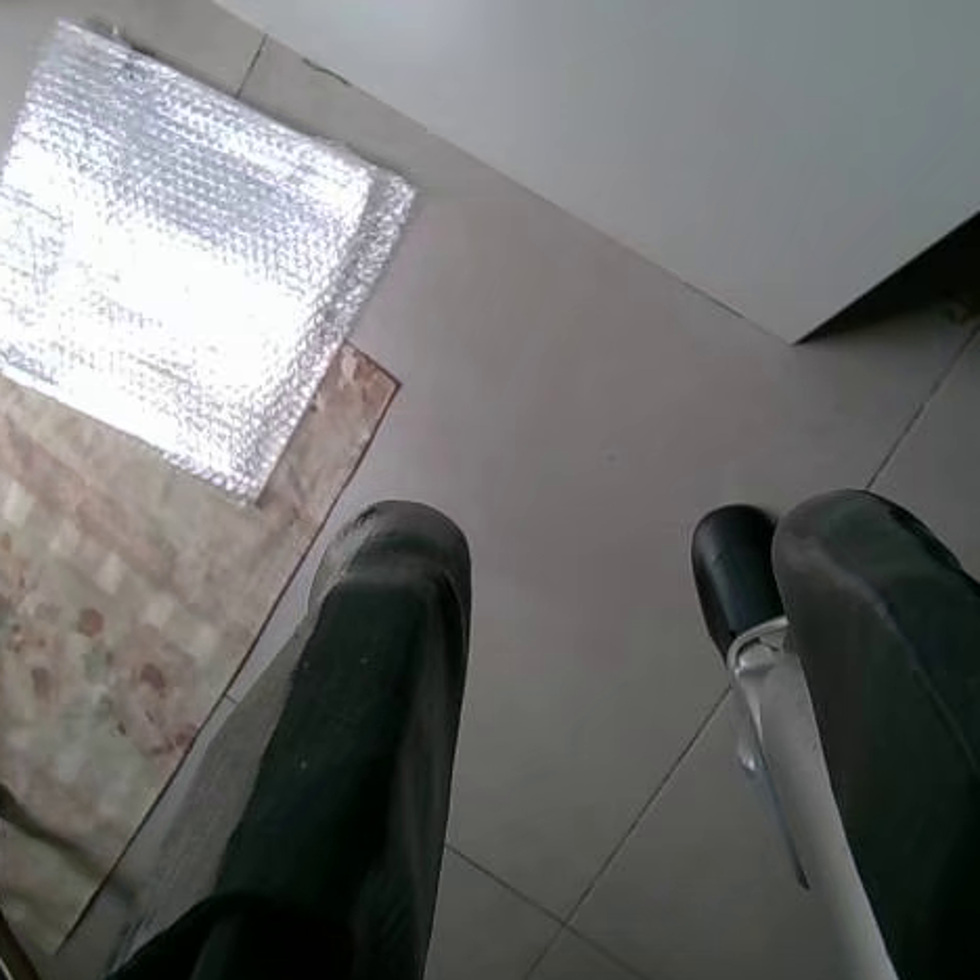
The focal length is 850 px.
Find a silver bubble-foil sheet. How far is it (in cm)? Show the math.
Pixel: (176, 252)
Opposite edges: (83, 411), (240, 106)
Size in the image = √((240 - 83)² + (411 - 106)²) = 343 px
True size ≈ 28.7 cm
Depth = focal length × true size / size in the image = 850 × 28.7 / 343 = 71.1 cm
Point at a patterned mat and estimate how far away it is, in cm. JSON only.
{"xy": [80, 627], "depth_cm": 75.3}
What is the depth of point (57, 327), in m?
0.718
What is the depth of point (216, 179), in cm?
68.1
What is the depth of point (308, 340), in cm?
68.8
